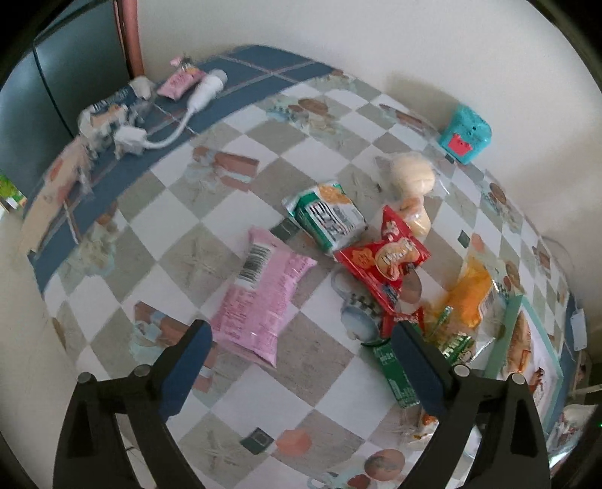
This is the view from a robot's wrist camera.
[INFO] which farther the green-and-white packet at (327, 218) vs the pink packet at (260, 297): the green-and-white packet
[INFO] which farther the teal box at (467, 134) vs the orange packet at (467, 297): the teal box
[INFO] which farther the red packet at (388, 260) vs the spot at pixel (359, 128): the spot at pixel (359, 128)
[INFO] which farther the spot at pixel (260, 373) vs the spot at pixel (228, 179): the spot at pixel (228, 179)
